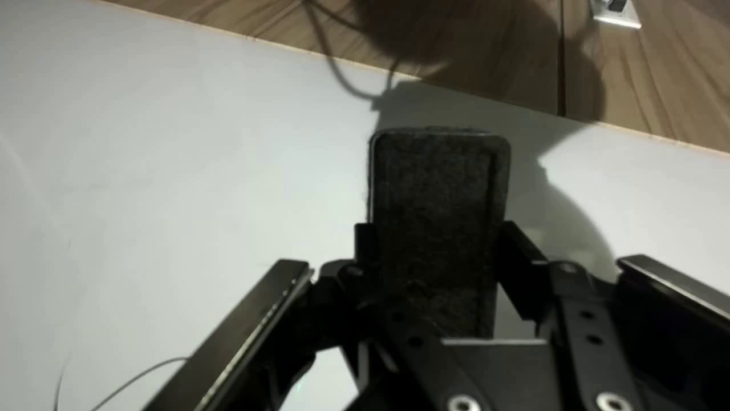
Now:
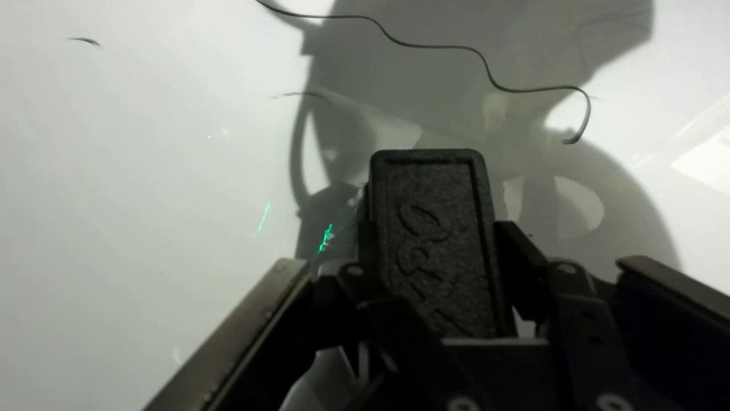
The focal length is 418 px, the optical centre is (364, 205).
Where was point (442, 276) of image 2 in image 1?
moved
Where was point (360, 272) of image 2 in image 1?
on the gripper
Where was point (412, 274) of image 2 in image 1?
moved
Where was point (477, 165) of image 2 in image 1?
moved
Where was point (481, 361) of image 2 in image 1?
on the gripper
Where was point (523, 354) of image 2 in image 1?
on the gripper
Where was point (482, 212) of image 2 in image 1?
moved
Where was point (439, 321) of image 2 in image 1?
moved
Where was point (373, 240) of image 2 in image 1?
on the gripper
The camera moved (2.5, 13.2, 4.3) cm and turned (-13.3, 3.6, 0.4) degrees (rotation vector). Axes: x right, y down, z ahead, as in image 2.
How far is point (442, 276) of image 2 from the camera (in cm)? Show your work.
In image 1: it moved, so can't triangulate
Estimated depth: about 14.6 cm
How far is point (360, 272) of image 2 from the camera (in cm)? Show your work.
In image 1: it moves with the camera, so can't triangulate
Estimated depth: about 12.2 cm
